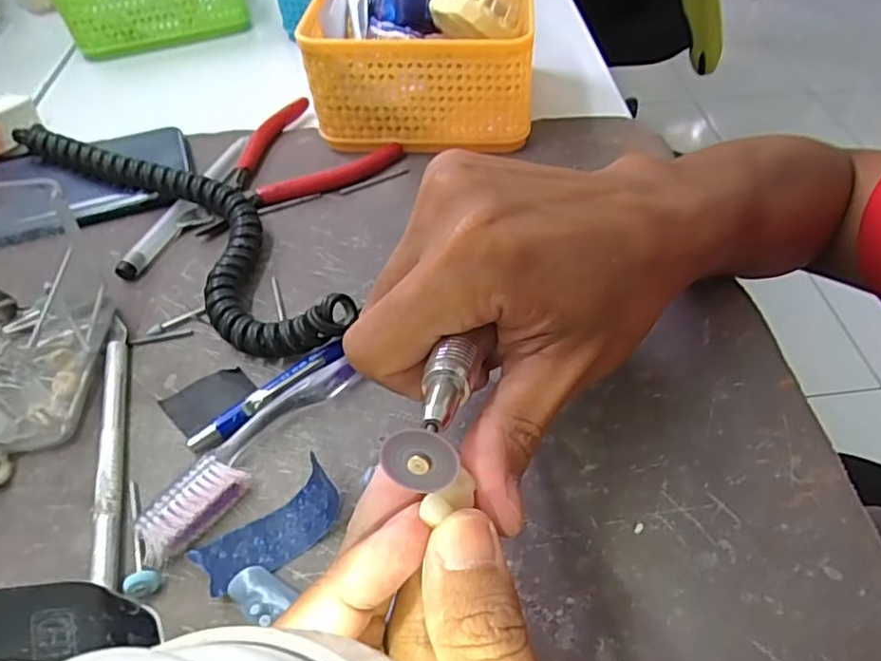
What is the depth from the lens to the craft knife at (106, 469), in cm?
23.5
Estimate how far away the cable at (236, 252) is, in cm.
30.2
